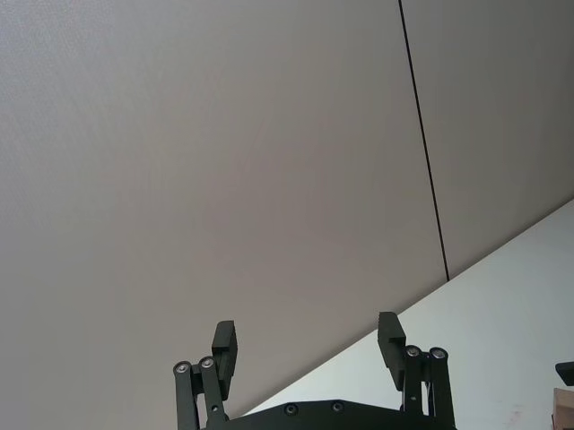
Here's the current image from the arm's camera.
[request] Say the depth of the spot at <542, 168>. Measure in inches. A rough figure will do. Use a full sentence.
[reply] The spot at <542, 168> has a depth from the camera of 26 inches.
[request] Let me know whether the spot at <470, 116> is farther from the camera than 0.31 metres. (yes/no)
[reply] Yes
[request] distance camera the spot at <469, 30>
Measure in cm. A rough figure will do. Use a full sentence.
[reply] The spot at <469, 30> is at a depth of 51 centimetres.
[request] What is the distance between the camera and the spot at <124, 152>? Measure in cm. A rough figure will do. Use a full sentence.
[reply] The spot at <124, 152> lies at roughly 33 centimetres from the camera.
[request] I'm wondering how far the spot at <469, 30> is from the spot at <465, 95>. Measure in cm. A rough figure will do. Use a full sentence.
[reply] The spot at <469, 30> lies at a distance from the spot at <465, 95> of about 9 centimetres.
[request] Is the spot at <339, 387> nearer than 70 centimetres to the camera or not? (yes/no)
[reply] Yes
